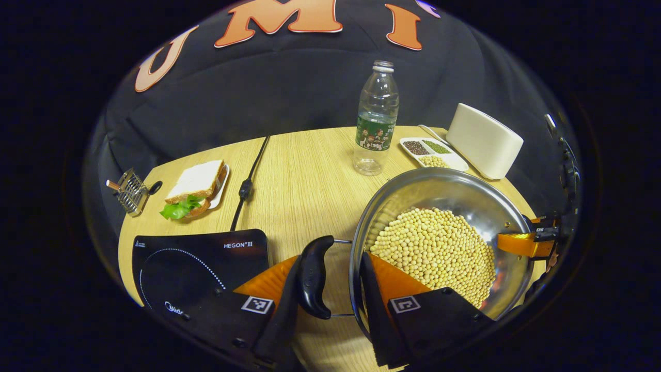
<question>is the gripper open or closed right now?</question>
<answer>it's open, with a gap between its fingers.</answer>
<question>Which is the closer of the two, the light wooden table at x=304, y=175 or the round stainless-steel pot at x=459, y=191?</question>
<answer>The nearer one is the round stainless-steel pot.</answer>
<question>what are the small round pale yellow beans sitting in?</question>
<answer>a shiny metal pot</answer>
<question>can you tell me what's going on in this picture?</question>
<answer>a gripper is reaching over a wooden table set with kitchen things and food, in front of a dark cloth with big orange letters on it.</answer>
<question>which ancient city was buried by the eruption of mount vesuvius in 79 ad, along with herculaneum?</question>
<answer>pompeii</answer>
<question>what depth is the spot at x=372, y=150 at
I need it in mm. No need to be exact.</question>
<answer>The camera is 237 millimeters from the spot at x=372, y=150.</answer>
